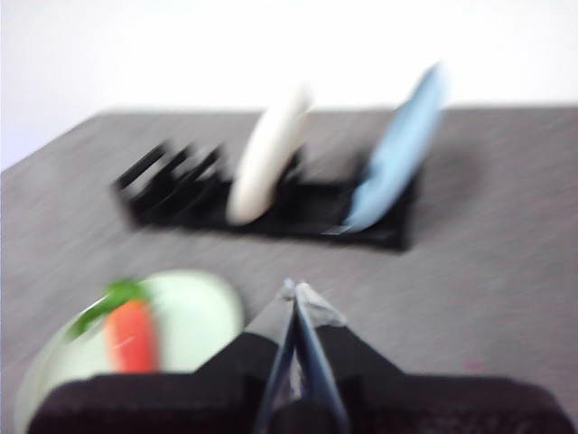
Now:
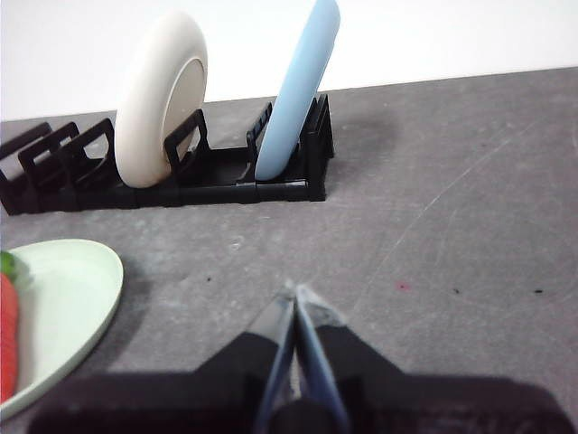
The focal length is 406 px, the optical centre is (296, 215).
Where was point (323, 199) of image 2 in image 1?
[408, 250]
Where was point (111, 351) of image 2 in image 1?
hidden
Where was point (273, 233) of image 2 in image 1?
[362, 283]
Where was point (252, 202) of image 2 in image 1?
[341, 244]
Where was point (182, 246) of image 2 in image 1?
[282, 284]
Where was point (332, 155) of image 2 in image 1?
[419, 198]
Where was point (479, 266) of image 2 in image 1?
[554, 351]
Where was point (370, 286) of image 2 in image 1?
[451, 356]
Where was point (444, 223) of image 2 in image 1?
[526, 297]
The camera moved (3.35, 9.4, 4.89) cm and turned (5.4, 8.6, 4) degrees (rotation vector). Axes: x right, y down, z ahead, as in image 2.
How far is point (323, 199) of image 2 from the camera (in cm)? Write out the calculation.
In image 1: (408, 250)
Lens distortion: small
Without the rotation = (408, 250) rotated by (-5.4, -8.6, -4) degrees = (349, 282)
Parallax in y = 282 - 199 = 83 px
Pixels from centre = 282 - 215 = 67 px
Depth = (focal length * move down - pixels from centre * move ahead) / parallax = (406 * 9.4 - 67 * 4.89) / 83 = (3816.4 - 327.63) / 83 = 3488.77 / 83 = 42.0 cm
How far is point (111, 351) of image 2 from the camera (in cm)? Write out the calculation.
In image 1: hidden, so can't triangulate
Depth ≈ 29.5 cm
